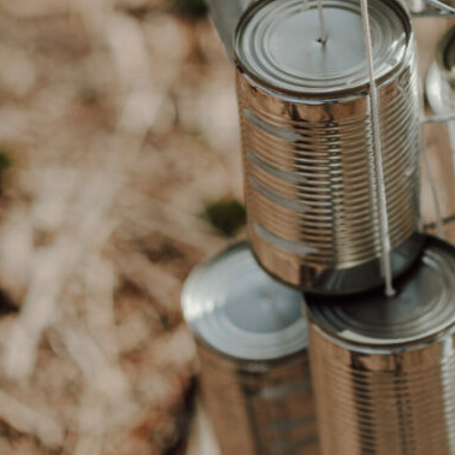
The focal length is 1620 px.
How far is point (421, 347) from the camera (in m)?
0.69
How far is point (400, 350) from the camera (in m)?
0.69
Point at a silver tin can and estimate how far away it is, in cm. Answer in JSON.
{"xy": [326, 137], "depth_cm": 64.4}
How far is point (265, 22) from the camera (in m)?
0.68
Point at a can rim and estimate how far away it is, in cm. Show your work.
Position in the image: (328, 90)
Edge pixels: (231, 52), (412, 30)
Size in pixels = sqrt((412 - 231)^2 + (52 - 30)^2) = 182 px
True size: about 7.5 cm
Distance from the camera = focal length * true size / size in pixels = 1620 * 7.5 / 182 = 66.8 cm
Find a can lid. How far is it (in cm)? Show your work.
Position in the image: (299, 45)
Edge pixels: (234, 46), (409, 31)
Size in pixels = sqrt((409 - 234)^2 + (46 - 31)^2) = 176 px
True size: about 7.2 cm
Distance from the camera = focal length * true size / size in pixels = 1620 * 7.2 / 176 = 66.3 cm
